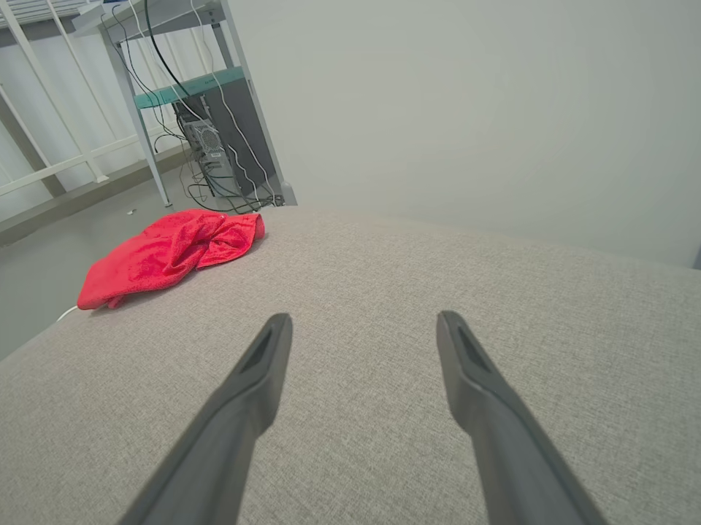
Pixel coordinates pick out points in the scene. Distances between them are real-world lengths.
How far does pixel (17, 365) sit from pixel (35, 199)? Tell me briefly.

I get 99 inches.

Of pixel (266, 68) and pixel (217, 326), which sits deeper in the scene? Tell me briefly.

Pixel (266, 68), by depth.

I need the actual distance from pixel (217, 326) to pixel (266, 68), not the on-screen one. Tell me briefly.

Just about 30 inches.

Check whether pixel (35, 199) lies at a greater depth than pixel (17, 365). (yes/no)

Yes

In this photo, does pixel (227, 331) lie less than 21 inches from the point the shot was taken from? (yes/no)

Yes

